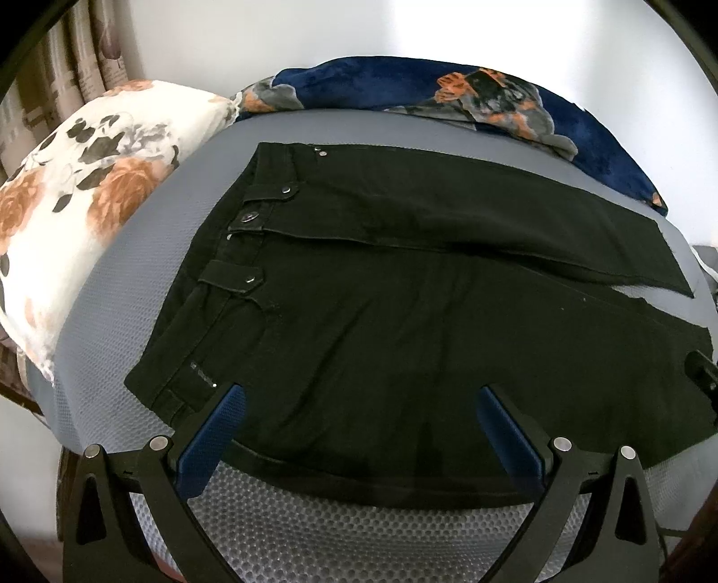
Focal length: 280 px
Query: The spot at (526, 447) to the spot at (236, 295), how far?
Options: 9.7 centimeters | 4.5 centimeters | 21.1 centimeters | 45.6 centimeters
Result: 21.1 centimeters
Query: distance camera the spot at (526, 447)
Options: 6.5 centimeters | 17.4 centimeters | 10.6 centimeters
Result: 6.5 centimeters
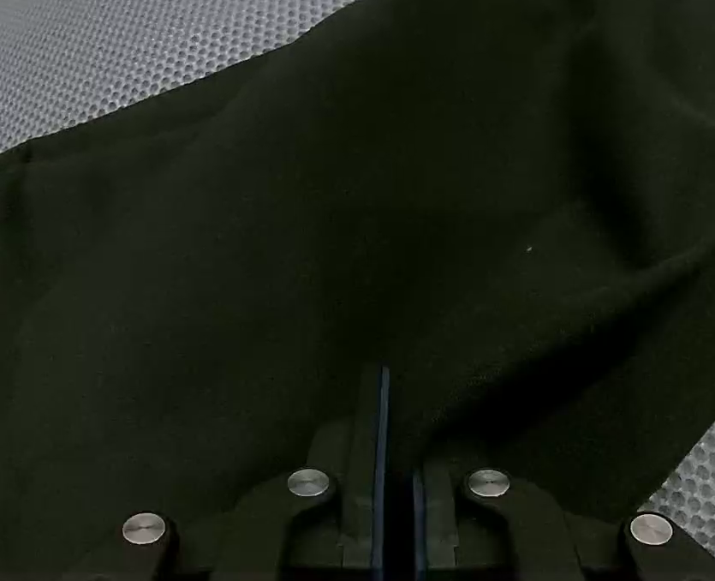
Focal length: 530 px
Query: The black pants located at (356, 211) to the spot at (684, 259), how far?
Options: 9.9 centimeters | 6.8 centimeters
Result: 9.9 centimeters
Query: distance camera the black pants located at (356, 211)
Options: 22.4 centimeters | 14.8 centimeters
Result: 14.8 centimeters
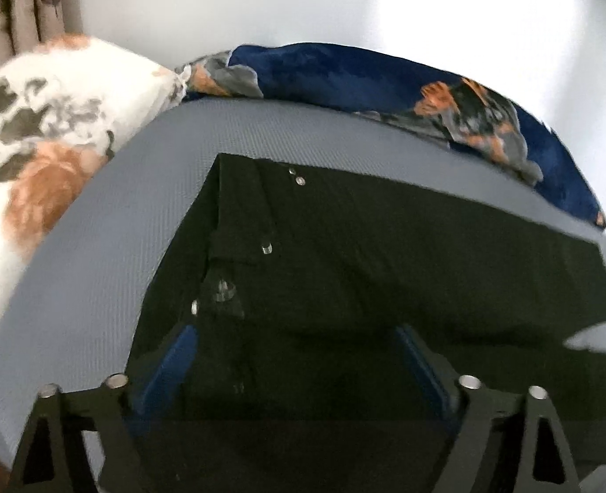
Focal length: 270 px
Query: The dark blue floral blanket located at (358, 79) to the grey mattress located at (92, 282), how far?
Options: 43.4 centimeters | 21.8 centimeters | 86.5 centimeters | 10.9 centimeters
Result: 43.4 centimeters
Query: distance camera the grey mattress located at (92, 282)
Options: 19.8 centimeters | 9.3 centimeters
Result: 19.8 centimeters
